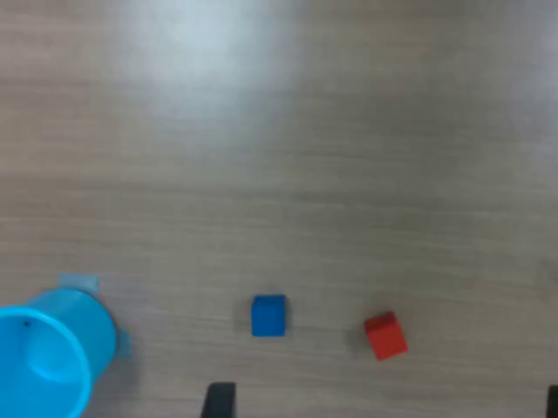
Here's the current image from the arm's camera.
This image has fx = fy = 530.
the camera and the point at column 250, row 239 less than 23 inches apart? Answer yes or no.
Yes.
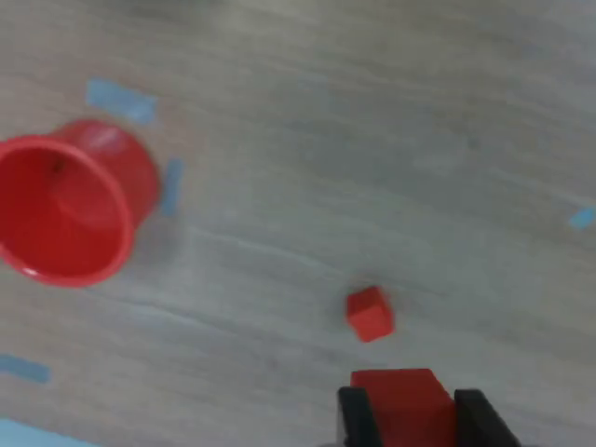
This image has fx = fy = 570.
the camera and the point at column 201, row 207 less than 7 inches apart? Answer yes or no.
No.
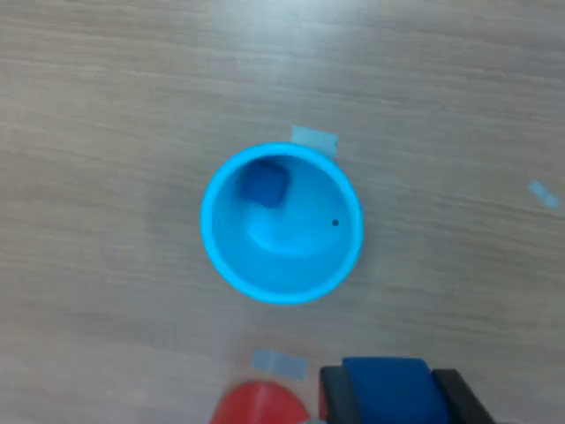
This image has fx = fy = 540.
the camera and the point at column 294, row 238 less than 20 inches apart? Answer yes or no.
Yes.
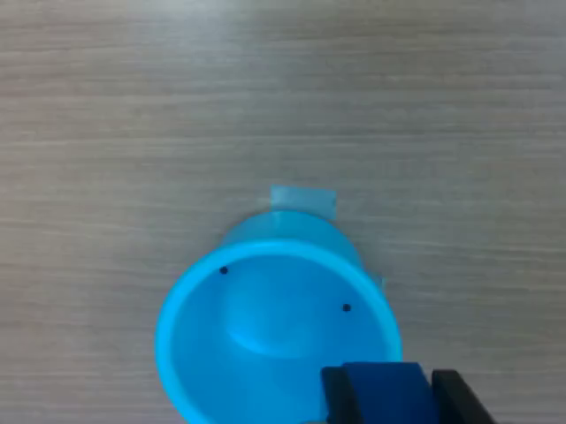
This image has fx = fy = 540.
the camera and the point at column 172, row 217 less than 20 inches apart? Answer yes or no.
Yes.
